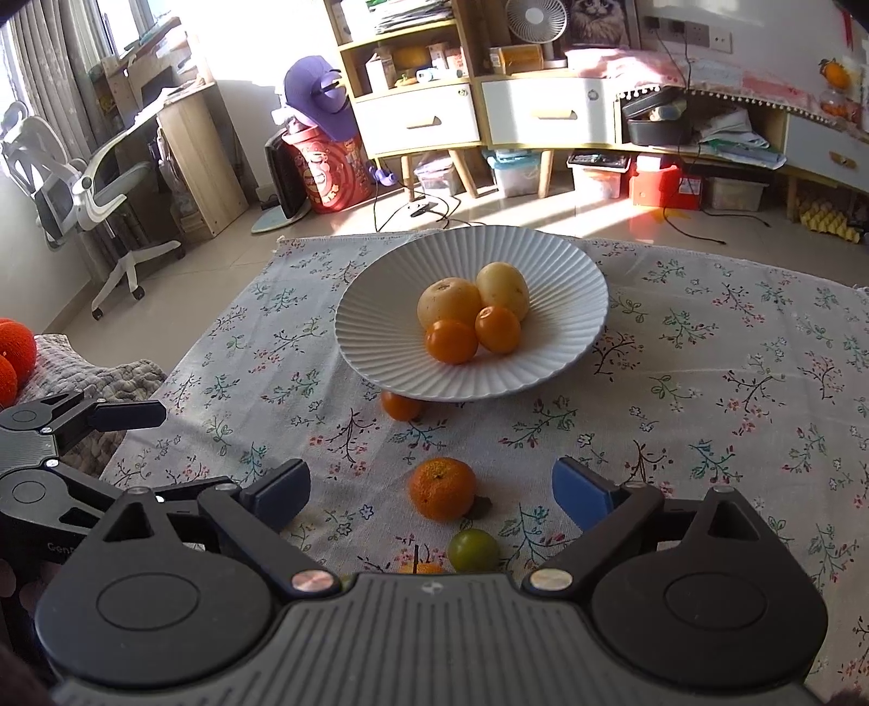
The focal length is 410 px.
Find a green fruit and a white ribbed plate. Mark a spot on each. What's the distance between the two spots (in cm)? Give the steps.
Green fruit: pixel (472, 552), depth ≈ 18.9 cm
White ribbed plate: pixel (378, 332), depth ≈ 31.4 cm
Gap across the image ≈ 13.6 cm
Depth gap = 31.4 - 18.9 = 12.5 cm
Straight-line distance = √(gap across the image² + depth gap²) = √(13.6² + 12.5²) = 18.5 cm
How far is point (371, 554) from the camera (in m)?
0.219
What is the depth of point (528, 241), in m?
0.351
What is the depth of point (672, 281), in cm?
32.3
